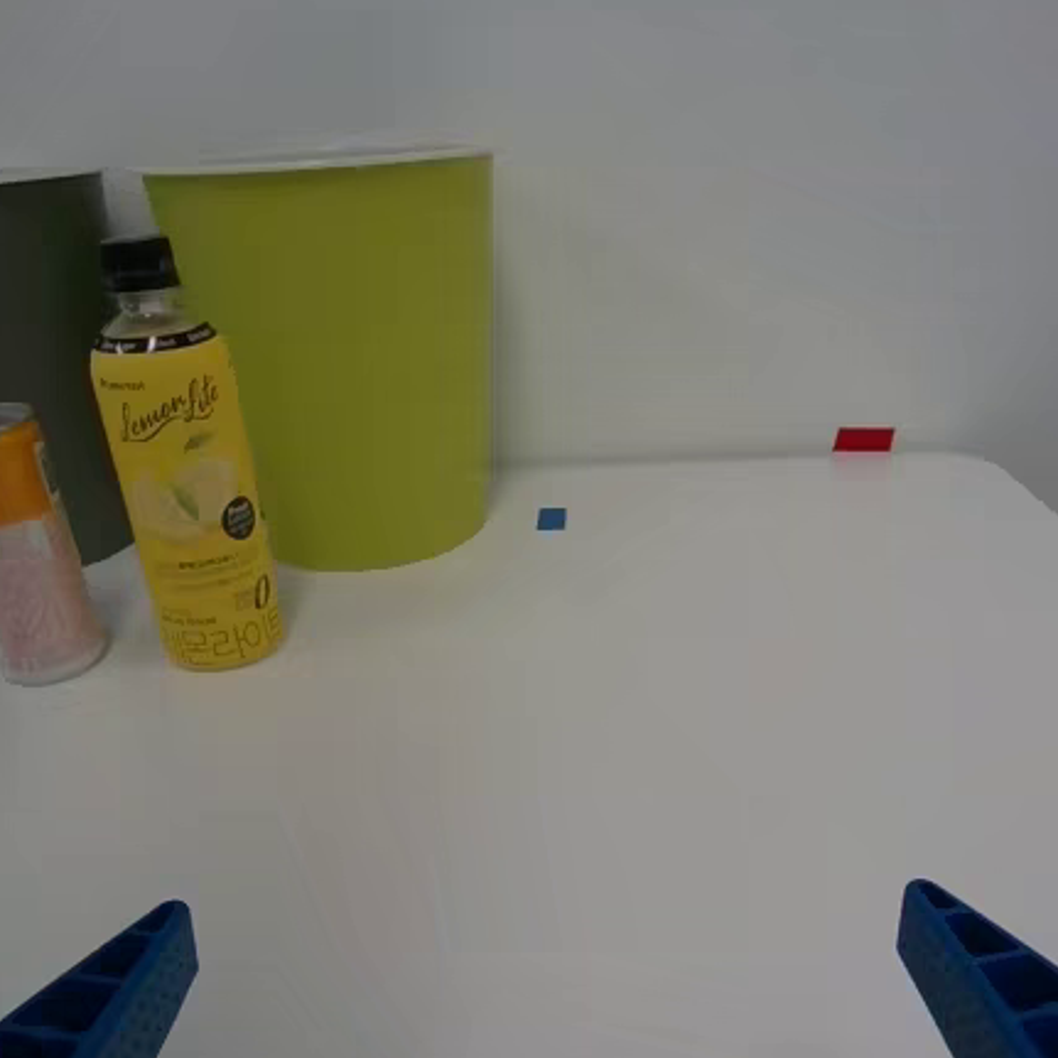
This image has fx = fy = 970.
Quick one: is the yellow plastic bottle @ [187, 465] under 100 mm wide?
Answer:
yes
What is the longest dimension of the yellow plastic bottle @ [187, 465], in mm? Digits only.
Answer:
204
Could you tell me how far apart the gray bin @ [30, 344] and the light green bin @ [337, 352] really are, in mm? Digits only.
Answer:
182
